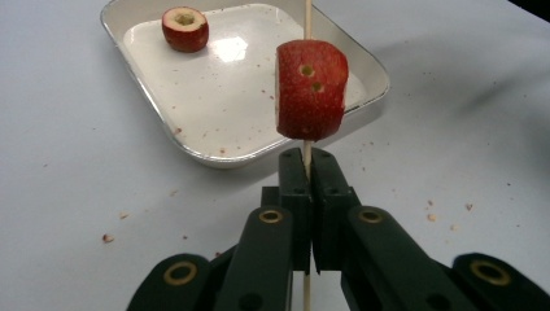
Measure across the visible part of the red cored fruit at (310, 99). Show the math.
True size ≈ 2.5 cm
Opposite edges: (309, 139), (313, 40)
Size in the image = √((313 − 309)² + (139 − 40)²) = 99 px
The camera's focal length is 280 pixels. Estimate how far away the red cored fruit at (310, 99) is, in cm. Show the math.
Distance from the camera = focal length × true size ÷ size in the image = 280 × 2.5 ÷ 99 = 7.1 cm
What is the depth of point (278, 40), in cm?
21.4
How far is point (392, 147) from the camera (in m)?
0.18
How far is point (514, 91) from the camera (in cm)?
24.6
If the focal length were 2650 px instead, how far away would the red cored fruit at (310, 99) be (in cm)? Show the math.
Distance from the camera = focal length × true size ÷ size in the image = 2650 × 2.5 ÷ 99 = 66.9 cm
